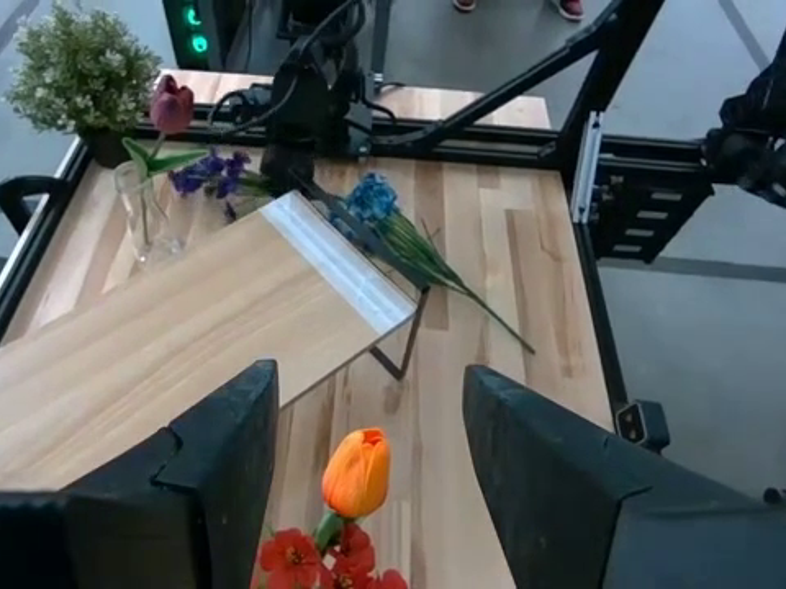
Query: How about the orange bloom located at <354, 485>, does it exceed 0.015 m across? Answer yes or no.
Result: yes
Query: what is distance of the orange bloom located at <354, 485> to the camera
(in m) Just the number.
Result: 0.288
